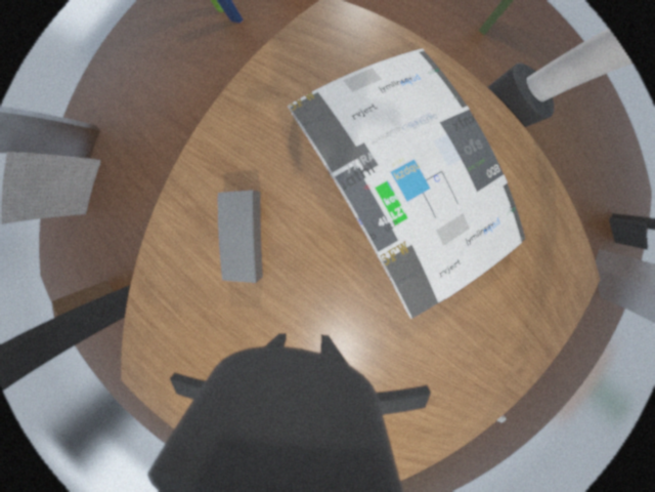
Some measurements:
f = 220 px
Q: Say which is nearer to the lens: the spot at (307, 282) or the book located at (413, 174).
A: The book located at (413, 174).
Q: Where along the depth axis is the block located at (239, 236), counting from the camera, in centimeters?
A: About 20.6 cm.
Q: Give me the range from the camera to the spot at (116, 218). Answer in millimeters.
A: About 1232 mm.
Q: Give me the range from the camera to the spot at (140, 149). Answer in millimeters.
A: About 1129 mm.
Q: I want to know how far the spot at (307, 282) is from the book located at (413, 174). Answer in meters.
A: About 0.151 m.
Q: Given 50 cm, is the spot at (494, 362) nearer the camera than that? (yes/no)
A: Yes.
